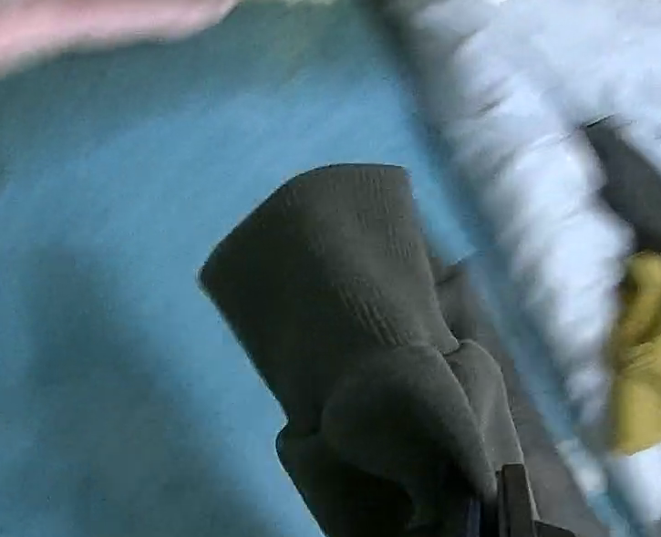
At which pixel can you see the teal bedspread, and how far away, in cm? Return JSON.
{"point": [15, 418], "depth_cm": 19.3}
